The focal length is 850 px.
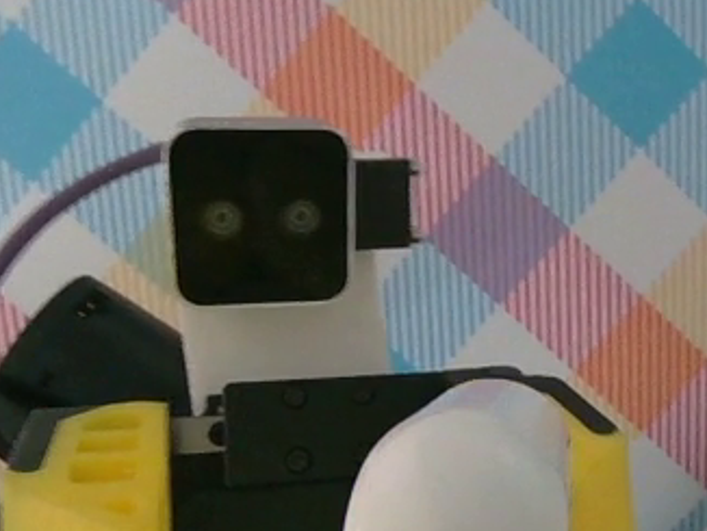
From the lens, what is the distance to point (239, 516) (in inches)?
7.13

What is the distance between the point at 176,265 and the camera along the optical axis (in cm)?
19.7

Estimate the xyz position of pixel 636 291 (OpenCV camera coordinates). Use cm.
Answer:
(24.2, 2.2, 71.1)

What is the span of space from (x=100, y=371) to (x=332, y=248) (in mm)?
124

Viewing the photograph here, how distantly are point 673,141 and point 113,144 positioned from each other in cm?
45.4

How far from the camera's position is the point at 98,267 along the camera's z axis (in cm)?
71.0

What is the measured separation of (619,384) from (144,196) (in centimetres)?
42.8

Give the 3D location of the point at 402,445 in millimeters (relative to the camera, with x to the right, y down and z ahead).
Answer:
(5, 17, 79)

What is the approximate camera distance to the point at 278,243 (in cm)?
19.8

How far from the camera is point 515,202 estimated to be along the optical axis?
702 mm

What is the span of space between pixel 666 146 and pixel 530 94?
12.4 cm

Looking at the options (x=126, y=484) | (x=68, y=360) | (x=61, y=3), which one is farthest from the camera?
(x=61, y=3)

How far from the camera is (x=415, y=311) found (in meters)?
0.71

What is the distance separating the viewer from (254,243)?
7.76 inches

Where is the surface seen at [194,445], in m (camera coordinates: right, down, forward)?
(-0.035, 0.040, 0.189)

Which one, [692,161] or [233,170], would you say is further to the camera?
[692,161]

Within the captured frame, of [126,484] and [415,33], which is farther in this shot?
[415,33]

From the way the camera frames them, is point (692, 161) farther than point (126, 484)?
Yes

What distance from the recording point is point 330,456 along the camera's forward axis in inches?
7.54

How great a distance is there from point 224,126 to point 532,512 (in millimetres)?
136

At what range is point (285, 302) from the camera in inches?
7.93

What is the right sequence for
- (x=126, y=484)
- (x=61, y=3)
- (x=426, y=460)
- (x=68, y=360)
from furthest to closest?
(x=61, y=3) > (x=68, y=360) > (x=126, y=484) > (x=426, y=460)

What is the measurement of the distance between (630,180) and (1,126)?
1.660ft
